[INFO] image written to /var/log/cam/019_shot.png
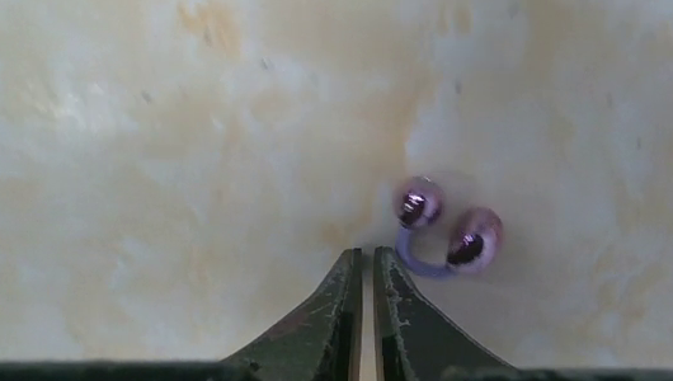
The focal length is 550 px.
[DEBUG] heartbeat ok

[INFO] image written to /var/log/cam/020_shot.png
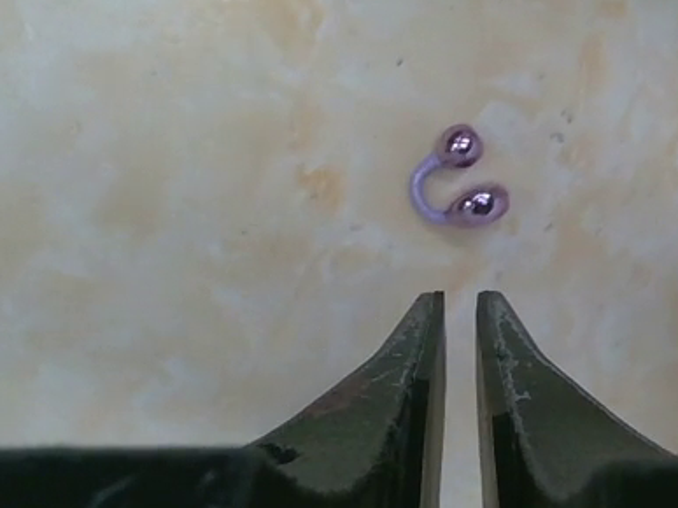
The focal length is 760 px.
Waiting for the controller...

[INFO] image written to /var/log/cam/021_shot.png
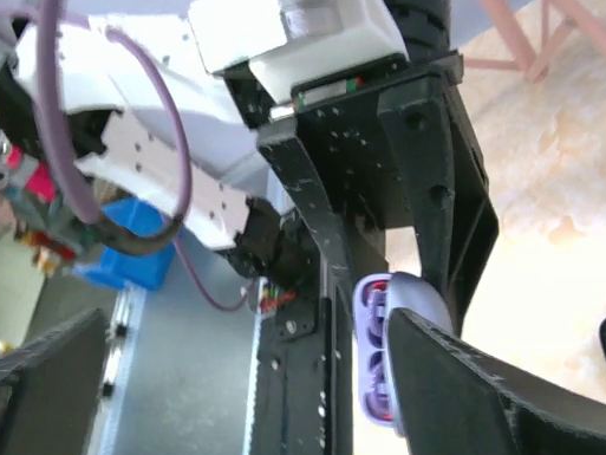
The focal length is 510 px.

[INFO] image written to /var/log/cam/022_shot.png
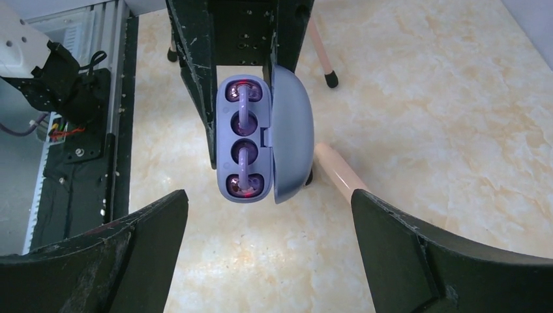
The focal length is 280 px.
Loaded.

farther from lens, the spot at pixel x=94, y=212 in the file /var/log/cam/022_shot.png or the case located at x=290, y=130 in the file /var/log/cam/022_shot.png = The spot at pixel x=94, y=212 in the file /var/log/cam/022_shot.png.
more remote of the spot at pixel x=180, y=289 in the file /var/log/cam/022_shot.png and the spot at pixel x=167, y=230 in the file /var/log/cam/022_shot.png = The spot at pixel x=180, y=289 in the file /var/log/cam/022_shot.png.
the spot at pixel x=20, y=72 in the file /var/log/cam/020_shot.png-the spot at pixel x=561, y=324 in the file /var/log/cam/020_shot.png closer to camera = The spot at pixel x=20, y=72 in the file /var/log/cam/020_shot.png.
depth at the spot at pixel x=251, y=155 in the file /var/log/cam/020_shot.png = 0.210 m.
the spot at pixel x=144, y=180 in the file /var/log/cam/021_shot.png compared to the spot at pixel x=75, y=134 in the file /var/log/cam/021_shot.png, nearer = The spot at pixel x=75, y=134 in the file /var/log/cam/021_shot.png.
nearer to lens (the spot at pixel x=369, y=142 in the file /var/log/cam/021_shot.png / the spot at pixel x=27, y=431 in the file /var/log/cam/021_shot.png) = The spot at pixel x=27, y=431 in the file /var/log/cam/021_shot.png.
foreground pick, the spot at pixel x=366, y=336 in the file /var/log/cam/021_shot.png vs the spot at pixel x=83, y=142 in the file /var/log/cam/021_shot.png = The spot at pixel x=366, y=336 in the file /var/log/cam/021_shot.png.
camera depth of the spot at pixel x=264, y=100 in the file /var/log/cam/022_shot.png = 0.139 m.
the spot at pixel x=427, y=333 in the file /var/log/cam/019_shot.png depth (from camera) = 0.088 m.
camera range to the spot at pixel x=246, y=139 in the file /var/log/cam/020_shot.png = 0.209 m.
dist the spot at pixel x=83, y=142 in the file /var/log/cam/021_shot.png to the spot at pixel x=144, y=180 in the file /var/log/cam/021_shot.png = 0.074 m.
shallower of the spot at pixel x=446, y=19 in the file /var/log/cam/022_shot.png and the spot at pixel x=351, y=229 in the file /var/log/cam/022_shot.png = The spot at pixel x=351, y=229 in the file /var/log/cam/022_shot.png.
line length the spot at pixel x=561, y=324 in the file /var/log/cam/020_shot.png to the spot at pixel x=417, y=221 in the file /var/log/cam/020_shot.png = 0.061 m.
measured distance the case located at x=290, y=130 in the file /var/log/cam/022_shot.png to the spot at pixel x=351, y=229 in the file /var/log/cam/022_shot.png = 0.304 m.
